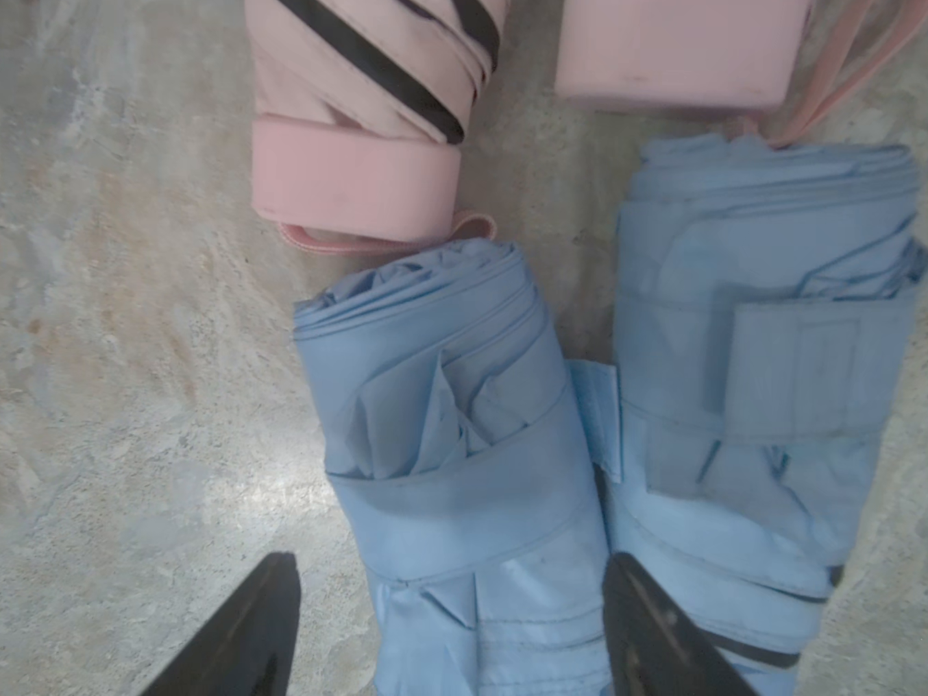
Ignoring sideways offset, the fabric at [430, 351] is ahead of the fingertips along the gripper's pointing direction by 0.032 m.
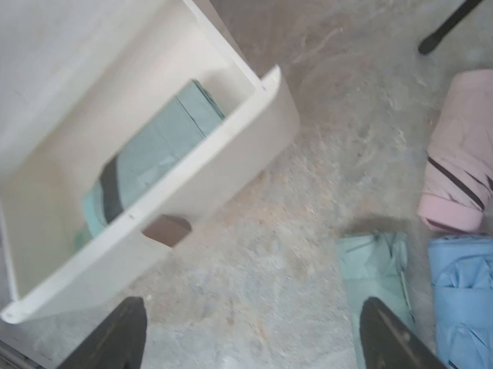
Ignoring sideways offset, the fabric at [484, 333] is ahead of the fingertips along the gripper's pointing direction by 0.090 m.
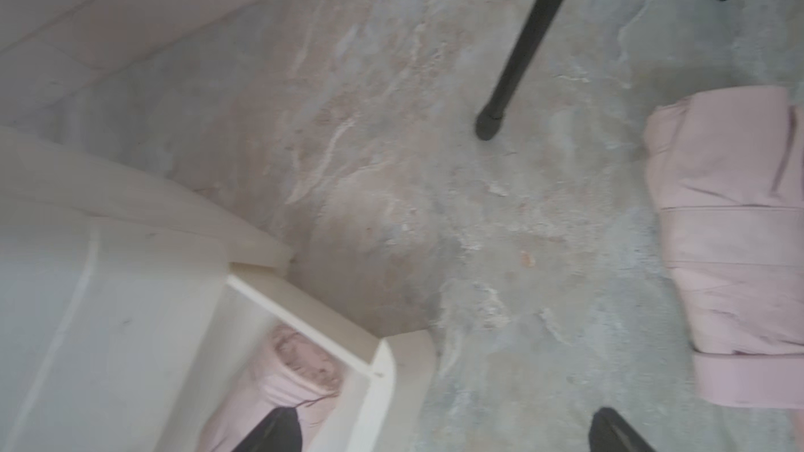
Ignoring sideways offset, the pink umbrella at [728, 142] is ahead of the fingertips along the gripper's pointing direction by 0.138 m.
